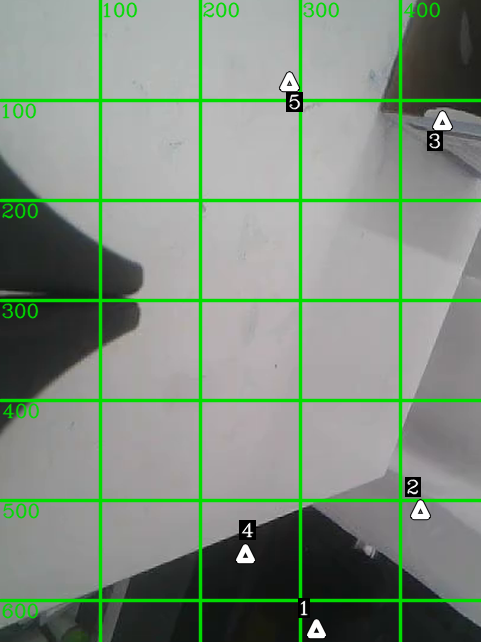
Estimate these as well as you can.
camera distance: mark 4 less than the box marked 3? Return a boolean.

False

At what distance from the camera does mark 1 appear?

Around 200 cm.

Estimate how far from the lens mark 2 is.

Around 78 cm.

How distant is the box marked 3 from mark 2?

Around 55 cm.

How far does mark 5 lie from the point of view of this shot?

Around 35 cm.

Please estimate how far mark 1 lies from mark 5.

Around 203 cm.

